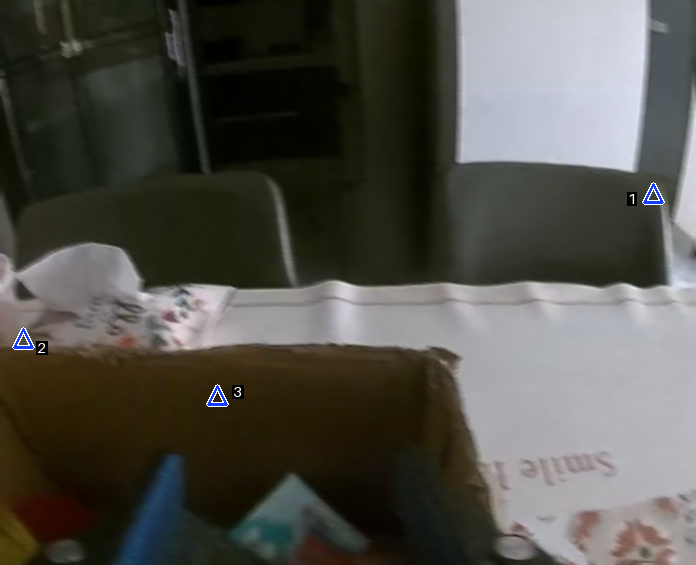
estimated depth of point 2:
37 centimeters.
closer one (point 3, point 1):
Point 3.
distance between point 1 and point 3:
66 centimeters.
